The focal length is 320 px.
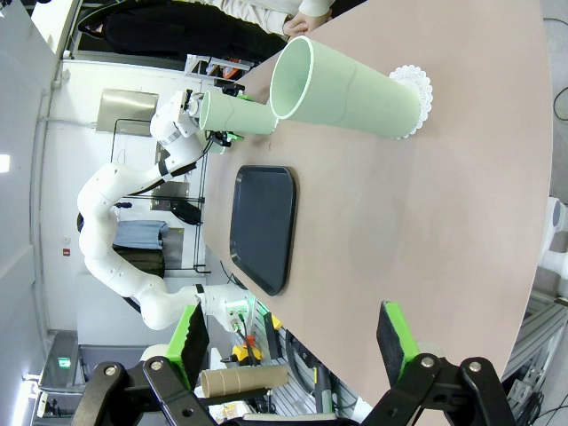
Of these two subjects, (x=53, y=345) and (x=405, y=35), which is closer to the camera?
(x=405, y=35)

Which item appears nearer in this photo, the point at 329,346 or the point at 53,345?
the point at 329,346

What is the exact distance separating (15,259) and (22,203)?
2.139ft

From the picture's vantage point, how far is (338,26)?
0.487 meters

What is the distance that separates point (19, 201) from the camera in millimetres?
2705

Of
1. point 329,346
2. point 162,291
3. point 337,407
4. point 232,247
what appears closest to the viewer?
point 329,346

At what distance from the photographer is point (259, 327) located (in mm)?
1077

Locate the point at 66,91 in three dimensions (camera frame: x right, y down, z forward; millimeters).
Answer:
(-2868, -1698, 3294)

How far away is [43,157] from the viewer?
10.806ft

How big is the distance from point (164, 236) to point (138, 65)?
7.924 ft

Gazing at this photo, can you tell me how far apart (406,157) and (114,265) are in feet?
2.940

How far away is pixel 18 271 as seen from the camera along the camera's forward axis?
2.654m

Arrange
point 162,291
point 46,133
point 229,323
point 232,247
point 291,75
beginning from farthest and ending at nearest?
1. point 46,133
2. point 229,323
3. point 162,291
4. point 232,247
5. point 291,75

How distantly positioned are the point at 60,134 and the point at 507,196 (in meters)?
4.546

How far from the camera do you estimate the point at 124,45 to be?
77.53 inches

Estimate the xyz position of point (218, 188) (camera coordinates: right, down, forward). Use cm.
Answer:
(-22.3, -11.0, 107.1)

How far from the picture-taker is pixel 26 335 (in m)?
2.836

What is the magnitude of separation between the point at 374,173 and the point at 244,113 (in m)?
0.367

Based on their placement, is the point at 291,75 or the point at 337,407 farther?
the point at 337,407

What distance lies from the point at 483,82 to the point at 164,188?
14.016 feet

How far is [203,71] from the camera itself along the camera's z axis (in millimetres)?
3444

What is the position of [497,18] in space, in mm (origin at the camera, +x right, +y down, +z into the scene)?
(222, -212, 234)

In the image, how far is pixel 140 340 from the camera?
13.823 feet
